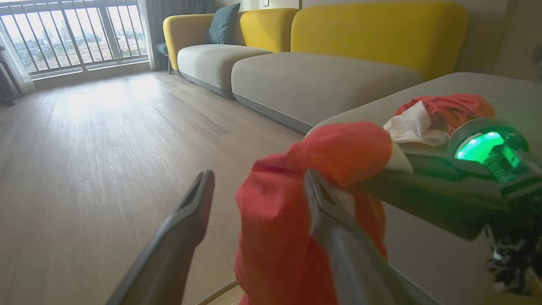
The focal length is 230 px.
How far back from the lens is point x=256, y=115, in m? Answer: 1.59 meters
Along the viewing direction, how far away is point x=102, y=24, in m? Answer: 2.71 meters
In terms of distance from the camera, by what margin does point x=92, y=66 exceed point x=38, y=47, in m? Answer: 0.42 meters
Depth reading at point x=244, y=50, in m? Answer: 1.83 meters
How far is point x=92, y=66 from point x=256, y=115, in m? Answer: 2.61 meters
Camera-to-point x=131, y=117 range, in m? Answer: 1.64 meters
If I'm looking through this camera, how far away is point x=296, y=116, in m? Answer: 1.23 meters
